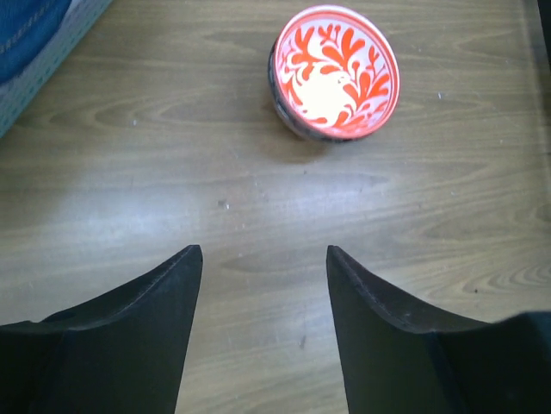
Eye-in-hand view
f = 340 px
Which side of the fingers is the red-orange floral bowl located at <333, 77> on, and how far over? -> right: 2.4 inches
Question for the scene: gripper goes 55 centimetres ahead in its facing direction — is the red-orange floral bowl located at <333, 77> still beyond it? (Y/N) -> N
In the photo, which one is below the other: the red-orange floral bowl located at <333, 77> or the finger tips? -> the finger tips
